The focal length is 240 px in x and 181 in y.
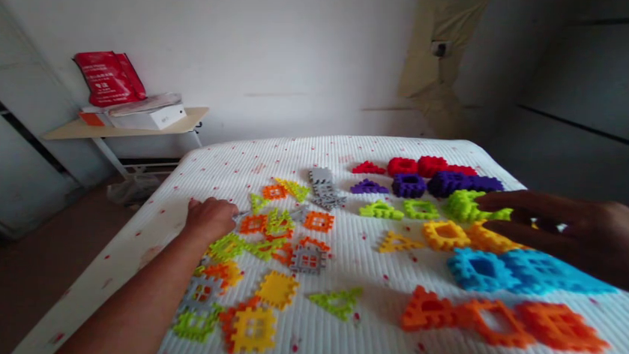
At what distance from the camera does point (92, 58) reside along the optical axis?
92.9cm

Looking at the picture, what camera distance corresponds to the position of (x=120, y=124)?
1038 mm

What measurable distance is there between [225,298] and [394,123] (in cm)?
135.3

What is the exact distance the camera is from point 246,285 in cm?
37.7

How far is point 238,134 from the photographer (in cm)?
146.5

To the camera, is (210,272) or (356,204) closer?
(210,272)

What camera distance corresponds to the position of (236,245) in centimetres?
41.9

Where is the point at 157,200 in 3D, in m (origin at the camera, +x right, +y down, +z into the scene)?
(-0.364, 0.070, 0.522)

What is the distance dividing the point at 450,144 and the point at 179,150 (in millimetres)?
1548

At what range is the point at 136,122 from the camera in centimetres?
102.1

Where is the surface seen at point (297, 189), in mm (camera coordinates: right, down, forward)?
(-41, 34, 549)

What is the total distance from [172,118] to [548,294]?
1394 millimetres

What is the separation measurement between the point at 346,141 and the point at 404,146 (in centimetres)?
16.3

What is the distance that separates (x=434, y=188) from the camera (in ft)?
1.763

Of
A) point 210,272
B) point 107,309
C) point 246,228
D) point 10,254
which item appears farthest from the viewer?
point 10,254

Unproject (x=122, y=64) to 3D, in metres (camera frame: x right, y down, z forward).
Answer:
(-1.010, -0.778, 1.019)

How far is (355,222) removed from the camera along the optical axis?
0.479 metres

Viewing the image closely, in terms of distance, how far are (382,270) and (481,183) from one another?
0.302 m

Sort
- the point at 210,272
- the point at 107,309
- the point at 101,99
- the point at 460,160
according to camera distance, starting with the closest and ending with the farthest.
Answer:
the point at 107,309, the point at 210,272, the point at 460,160, the point at 101,99

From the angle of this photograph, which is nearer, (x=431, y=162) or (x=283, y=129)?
(x=431, y=162)

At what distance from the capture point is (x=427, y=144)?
70.3 cm

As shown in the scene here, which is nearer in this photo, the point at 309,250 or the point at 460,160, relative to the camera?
the point at 309,250

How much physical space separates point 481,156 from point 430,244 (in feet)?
1.263
